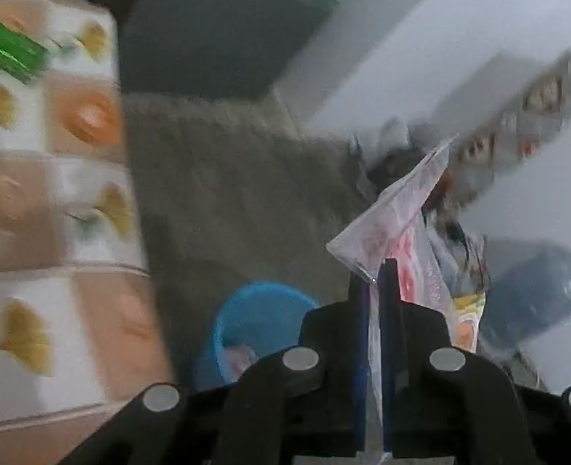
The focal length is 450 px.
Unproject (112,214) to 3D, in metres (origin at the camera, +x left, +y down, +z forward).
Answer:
(0.146, -0.010, 0.354)

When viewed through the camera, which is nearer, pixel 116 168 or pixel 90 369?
pixel 90 369

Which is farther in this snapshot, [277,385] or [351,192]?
[351,192]

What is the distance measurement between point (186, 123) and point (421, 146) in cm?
88.3

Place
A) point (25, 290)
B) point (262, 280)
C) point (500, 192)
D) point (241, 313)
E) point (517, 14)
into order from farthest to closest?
point (500, 192) > point (517, 14) > point (262, 280) > point (241, 313) > point (25, 290)

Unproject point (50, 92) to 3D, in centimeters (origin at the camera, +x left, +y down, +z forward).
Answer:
(22.7, -11.8, 36.4)

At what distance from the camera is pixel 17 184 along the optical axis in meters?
0.303

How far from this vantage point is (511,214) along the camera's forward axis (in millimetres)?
1465

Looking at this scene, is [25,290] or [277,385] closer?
[277,385]

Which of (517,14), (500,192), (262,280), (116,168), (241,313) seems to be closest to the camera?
(116,168)

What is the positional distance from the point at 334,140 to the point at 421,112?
39.9 centimetres

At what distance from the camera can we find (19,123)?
0.328 meters

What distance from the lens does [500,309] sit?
1355 mm

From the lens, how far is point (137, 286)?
13.60 inches

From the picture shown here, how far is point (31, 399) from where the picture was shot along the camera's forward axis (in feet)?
0.773

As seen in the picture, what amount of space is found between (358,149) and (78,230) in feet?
4.433

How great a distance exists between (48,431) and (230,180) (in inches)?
37.66

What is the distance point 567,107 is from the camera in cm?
112.8

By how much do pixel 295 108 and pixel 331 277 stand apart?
1.926 feet

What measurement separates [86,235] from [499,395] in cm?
32.2

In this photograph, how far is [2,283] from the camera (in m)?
0.262

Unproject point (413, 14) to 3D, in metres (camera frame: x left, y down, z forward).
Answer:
(-0.342, -0.605, 1.100)

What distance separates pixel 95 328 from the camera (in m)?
0.292
